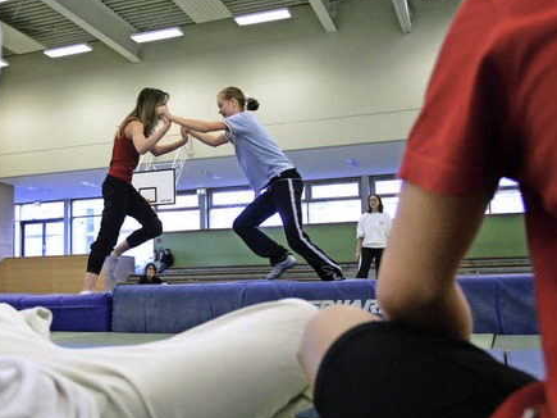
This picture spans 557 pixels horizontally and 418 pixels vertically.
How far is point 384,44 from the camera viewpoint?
11.4 metres

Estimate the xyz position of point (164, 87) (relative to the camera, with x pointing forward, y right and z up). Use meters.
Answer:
(12.23, -2.15, 2.28)

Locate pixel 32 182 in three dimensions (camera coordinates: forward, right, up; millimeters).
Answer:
(13666, -5264, 565)

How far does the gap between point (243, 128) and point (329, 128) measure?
22.1 feet

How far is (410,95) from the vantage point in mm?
11235

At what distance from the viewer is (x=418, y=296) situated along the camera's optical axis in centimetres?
72

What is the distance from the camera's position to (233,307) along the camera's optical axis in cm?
421

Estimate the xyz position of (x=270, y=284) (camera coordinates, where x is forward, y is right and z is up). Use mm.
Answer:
(4192, -51, -484)

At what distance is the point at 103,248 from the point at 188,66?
7778mm

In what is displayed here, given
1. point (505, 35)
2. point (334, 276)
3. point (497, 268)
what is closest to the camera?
point (505, 35)

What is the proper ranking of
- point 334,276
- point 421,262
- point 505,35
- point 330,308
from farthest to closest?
point 334,276 > point 330,308 > point 421,262 > point 505,35

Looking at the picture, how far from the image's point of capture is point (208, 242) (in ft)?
39.7

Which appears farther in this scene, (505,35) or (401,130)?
(401,130)

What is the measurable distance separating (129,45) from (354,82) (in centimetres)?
423

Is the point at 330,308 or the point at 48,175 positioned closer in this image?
the point at 330,308

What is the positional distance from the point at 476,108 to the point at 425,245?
148 millimetres

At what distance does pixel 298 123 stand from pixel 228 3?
241 cm

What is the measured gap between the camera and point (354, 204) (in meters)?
14.4

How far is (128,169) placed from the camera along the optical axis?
5.03 meters

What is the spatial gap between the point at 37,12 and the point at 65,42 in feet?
4.23

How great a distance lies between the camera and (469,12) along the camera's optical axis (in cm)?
62

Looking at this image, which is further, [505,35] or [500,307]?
[500,307]

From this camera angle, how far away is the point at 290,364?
1017 millimetres
